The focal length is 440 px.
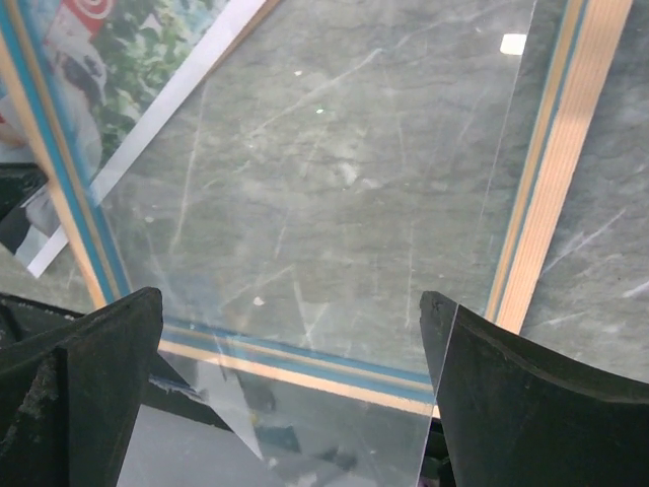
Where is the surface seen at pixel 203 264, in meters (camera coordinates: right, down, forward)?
(-0.097, 0.017, 0.347)

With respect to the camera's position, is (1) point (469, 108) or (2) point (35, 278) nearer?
(1) point (469, 108)

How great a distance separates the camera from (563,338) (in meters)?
0.287

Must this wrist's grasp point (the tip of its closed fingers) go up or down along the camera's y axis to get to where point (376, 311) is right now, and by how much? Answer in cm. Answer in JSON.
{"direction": "down", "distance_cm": 3.2}

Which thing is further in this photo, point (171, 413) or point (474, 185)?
point (171, 413)

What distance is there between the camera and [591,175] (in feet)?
0.747

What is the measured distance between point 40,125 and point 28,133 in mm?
14

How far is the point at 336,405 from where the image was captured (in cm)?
39.2

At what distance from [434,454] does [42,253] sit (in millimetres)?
401

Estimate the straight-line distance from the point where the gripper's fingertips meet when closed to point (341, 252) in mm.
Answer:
154

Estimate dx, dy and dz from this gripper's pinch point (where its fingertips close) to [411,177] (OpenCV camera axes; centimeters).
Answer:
(6.2, -5.6, 10.7)

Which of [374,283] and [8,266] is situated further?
[8,266]

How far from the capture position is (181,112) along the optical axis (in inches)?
10.83

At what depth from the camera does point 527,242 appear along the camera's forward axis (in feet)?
0.824

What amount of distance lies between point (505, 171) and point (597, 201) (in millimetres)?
49

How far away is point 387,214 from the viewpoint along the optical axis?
27.4 centimetres

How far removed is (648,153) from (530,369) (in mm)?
190

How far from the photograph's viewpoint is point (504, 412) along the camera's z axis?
0.087 m

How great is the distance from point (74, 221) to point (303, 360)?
0.218m

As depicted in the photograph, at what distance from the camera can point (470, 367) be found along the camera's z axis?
0.341 ft

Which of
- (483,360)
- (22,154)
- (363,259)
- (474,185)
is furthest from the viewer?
(22,154)

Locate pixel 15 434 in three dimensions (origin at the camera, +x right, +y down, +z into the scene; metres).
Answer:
(-0.053, 0.033, 0.072)

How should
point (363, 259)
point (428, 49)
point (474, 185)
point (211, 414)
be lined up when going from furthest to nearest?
point (211, 414) > point (363, 259) > point (474, 185) > point (428, 49)

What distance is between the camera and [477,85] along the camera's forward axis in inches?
8.64

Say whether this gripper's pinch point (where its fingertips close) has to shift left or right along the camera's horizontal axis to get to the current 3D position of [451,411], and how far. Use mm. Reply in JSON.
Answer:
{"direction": "right", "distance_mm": 46}

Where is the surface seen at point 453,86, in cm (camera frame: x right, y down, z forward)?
(6.5, -7.9, 22.3)
